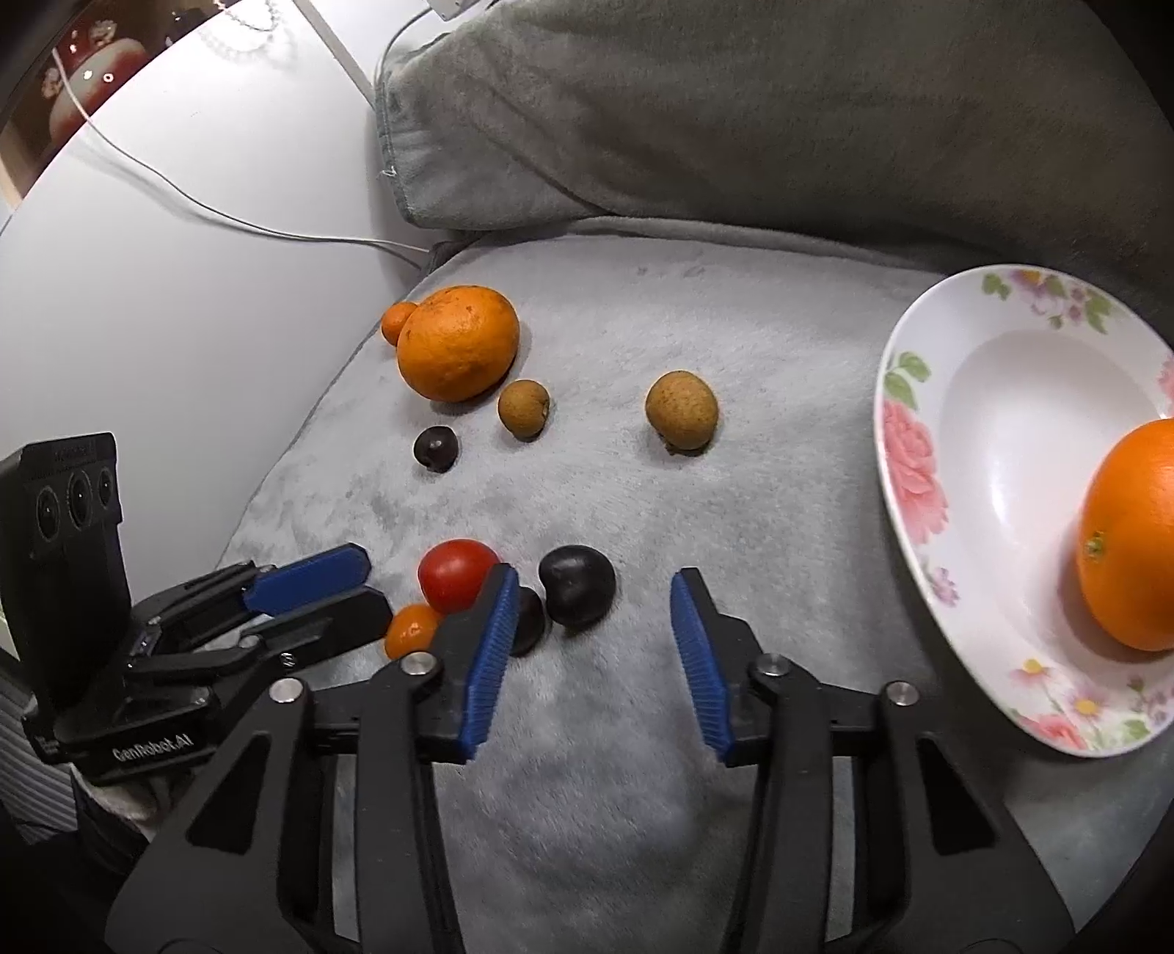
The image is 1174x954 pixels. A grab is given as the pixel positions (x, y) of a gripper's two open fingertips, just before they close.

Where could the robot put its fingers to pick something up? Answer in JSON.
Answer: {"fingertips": [[490, 443], [567, 382]]}

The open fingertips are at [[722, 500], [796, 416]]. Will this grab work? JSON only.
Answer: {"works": false, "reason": "misses"}

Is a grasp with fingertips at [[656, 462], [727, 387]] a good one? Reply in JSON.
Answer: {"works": true}

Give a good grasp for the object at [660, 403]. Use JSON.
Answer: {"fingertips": [[629, 440], [743, 398]]}

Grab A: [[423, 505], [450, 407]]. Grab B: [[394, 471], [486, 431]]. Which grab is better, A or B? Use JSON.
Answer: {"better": "B", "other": "blocked"}

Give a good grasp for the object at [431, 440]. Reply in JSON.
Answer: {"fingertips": [[400, 465], [479, 435]]}

